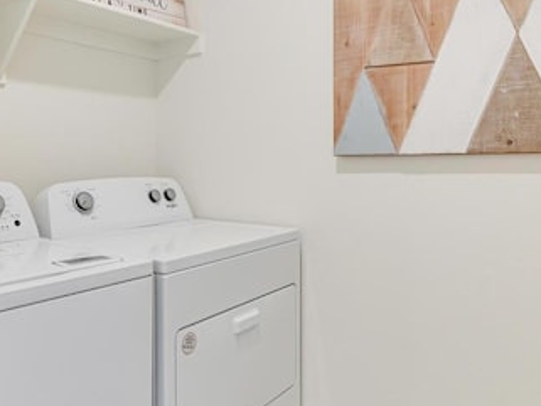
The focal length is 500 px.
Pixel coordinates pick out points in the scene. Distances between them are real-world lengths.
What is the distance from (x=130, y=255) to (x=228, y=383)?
18.7 inches

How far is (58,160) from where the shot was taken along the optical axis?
172 cm

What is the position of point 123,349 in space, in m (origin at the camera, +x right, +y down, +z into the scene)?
(-0.33, 0.33, 1.09)

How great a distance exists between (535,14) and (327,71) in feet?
1.91

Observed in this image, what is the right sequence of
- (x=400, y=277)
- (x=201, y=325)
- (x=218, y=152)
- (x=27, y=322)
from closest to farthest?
(x=27, y=322) → (x=201, y=325) → (x=400, y=277) → (x=218, y=152)

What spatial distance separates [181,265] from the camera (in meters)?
1.23

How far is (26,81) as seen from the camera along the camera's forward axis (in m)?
1.60

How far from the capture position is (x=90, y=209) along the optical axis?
158 cm

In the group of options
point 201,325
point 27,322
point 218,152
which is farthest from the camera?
point 218,152

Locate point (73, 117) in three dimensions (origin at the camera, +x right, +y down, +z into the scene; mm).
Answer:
(-744, -323, 1767)

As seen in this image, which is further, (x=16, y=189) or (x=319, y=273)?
(x=319, y=273)

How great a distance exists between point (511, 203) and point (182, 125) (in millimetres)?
1207

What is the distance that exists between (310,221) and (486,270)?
0.54 meters

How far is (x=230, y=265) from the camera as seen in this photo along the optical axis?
1398mm

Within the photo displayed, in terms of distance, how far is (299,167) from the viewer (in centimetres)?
175

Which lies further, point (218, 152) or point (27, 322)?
point (218, 152)

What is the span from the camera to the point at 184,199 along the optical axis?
6.43 feet

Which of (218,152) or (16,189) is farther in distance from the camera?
(218,152)

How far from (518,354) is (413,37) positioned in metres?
0.92

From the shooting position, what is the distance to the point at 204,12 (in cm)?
194

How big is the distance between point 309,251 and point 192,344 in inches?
24.2

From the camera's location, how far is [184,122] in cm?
202

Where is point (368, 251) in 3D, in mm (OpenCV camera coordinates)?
(298, 151, 1656)
